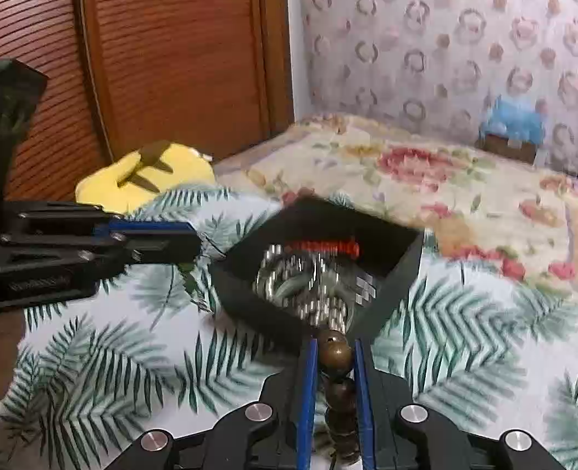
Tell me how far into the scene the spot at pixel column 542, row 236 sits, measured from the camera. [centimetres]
73.8
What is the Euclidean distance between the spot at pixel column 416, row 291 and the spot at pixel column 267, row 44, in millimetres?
1311
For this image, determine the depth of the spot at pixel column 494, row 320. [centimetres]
24.1
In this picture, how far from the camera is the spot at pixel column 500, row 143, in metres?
1.490
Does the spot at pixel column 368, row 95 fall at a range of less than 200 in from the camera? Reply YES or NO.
YES
